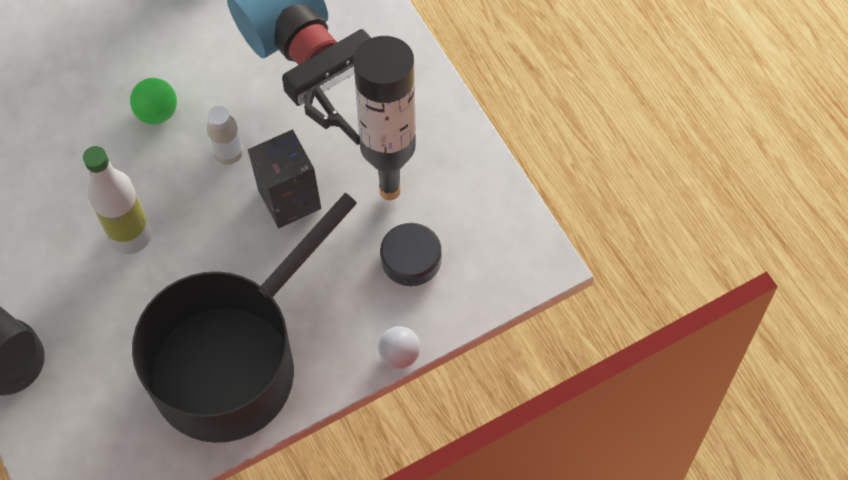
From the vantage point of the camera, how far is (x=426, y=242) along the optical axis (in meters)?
2.05

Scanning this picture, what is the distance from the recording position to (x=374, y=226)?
6.884ft

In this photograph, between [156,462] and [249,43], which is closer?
[156,462]

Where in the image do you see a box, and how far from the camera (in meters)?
(285,178), 1.995 meters

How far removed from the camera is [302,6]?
6.715 ft

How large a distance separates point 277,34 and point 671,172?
1.06 meters

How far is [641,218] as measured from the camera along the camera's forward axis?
9.180 feet

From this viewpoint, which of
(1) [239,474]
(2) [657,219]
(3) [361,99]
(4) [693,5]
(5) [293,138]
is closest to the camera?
(3) [361,99]

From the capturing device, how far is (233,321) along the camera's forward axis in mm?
2035

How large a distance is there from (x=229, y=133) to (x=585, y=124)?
3.288 ft

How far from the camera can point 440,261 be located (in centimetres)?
205.2

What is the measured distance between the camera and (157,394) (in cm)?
199.2

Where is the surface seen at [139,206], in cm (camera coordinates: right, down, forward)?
(-38.7, -4.6, 202.0)

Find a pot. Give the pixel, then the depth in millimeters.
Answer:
(223, 346), 2020 millimeters

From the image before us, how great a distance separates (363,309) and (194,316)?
0.761 feet

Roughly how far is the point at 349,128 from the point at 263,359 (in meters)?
0.33

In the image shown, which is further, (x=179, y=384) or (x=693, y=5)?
(x=693, y=5)

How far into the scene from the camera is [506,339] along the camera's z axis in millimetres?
2698

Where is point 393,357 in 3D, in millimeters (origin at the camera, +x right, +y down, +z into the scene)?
(-40, 155, 1963)
